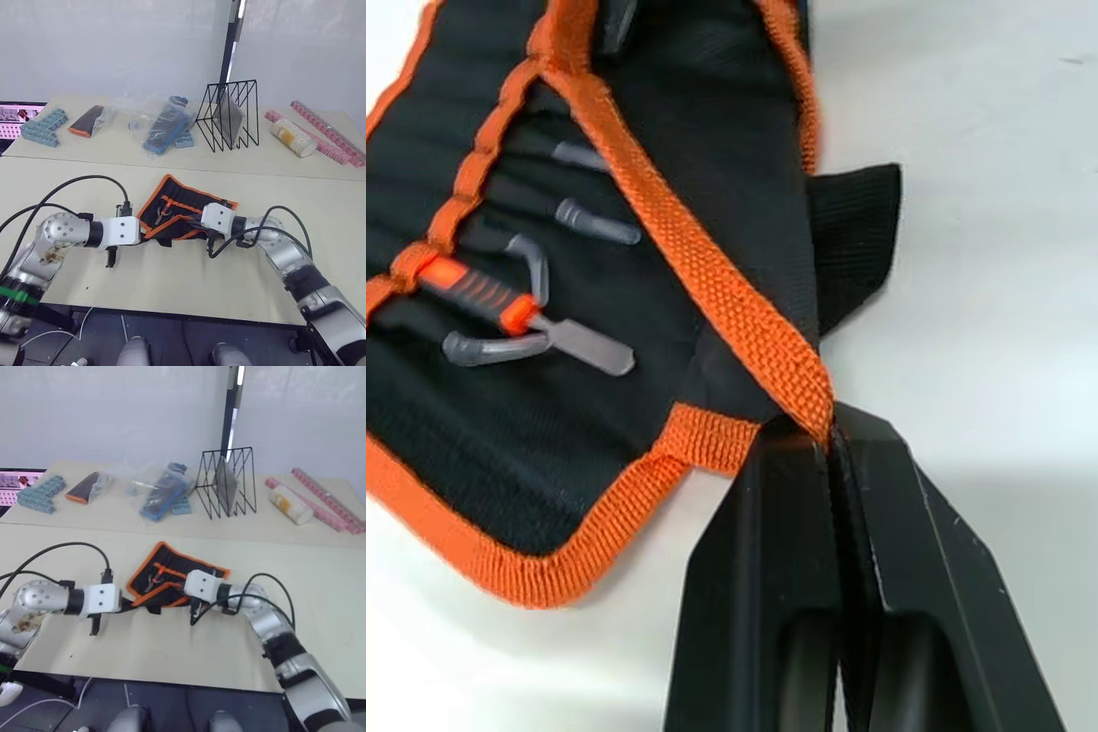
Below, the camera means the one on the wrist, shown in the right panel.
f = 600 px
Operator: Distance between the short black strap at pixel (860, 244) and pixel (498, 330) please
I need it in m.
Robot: ~0.089 m
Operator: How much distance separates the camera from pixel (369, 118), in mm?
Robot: ~202 mm
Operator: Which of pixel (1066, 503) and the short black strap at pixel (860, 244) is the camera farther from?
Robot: the short black strap at pixel (860, 244)
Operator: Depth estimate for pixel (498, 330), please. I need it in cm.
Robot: ~14.9 cm
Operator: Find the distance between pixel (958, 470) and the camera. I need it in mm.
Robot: ~104 mm
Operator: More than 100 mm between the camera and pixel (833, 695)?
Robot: no
